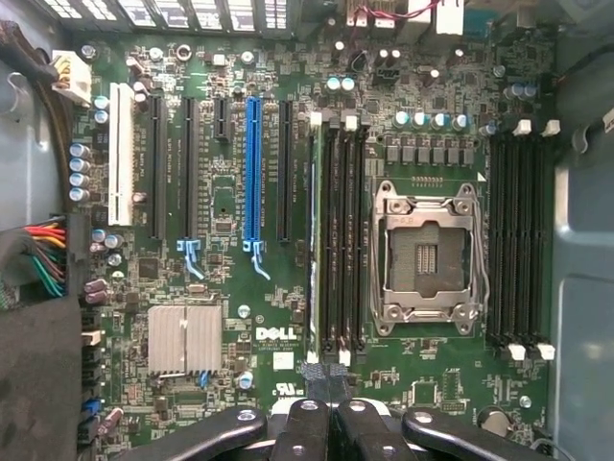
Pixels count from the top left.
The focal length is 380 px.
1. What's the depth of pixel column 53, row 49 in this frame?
0.231 meters
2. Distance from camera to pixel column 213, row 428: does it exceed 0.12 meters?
No
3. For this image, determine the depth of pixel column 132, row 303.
0.244 meters
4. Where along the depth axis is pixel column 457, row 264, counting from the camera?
0.257 meters
